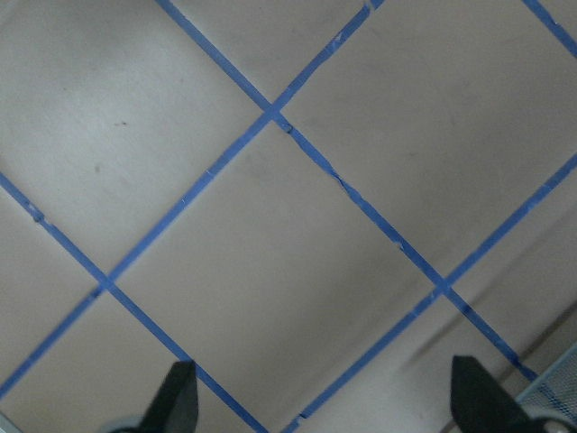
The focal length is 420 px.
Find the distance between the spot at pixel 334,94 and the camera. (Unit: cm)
Approximately 40.0 cm
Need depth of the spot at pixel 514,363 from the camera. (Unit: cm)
Approximately 42.0 cm
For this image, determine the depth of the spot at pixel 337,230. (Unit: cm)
Approximately 41.4 cm
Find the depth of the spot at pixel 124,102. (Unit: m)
Approximately 0.408 m
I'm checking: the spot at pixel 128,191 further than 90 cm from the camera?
No
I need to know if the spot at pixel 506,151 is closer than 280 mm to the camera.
No
